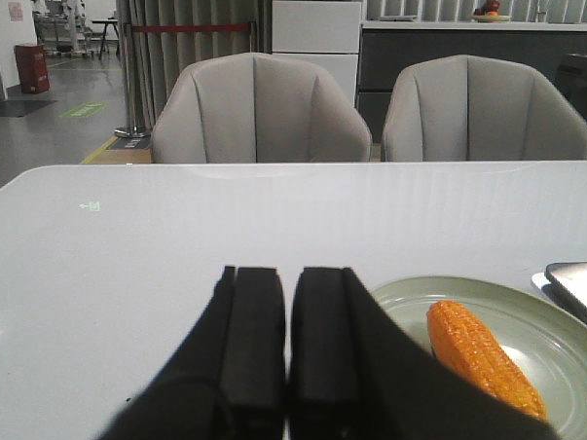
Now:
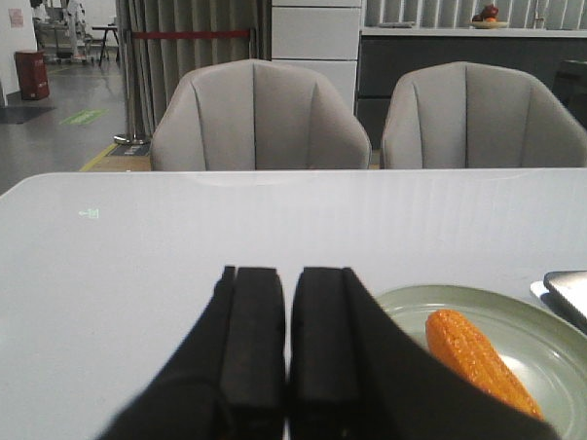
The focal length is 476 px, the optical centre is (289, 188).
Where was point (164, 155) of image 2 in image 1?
[164, 148]
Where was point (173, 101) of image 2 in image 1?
[174, 94]
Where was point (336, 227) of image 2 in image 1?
[337, 219]
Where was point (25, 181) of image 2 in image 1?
[26, 173]
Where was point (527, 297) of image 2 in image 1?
[528, 288]
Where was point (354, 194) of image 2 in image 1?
[355, 186]
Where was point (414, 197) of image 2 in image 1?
[415, 189]
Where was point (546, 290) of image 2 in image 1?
[548, 281]
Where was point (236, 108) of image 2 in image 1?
[236, 101]
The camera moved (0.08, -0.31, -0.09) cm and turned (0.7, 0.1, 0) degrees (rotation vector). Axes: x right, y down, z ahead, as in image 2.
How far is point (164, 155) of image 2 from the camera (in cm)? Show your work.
Same point in image 1: (164, 148)
Lens distortion: small
Without the rotation = (164, 148) rotated by (-0.7, -0.1, 0) degrees = (163, 154)
Shift in x = 163 - 164 = -1 px, too small to triangulate
Depth by eye ~ 101.1 cm
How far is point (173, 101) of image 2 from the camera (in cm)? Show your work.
Same point in image 1: (174, 94)
Lens distortion: small
Without the rotation = (174, 94) rotated by (-0.7, -0.1, 0) degrees = (173, 100)
Shift in y = 100 - 101 = -1 px, too small to triangulate
Depth by eye ~ 107.7 cm
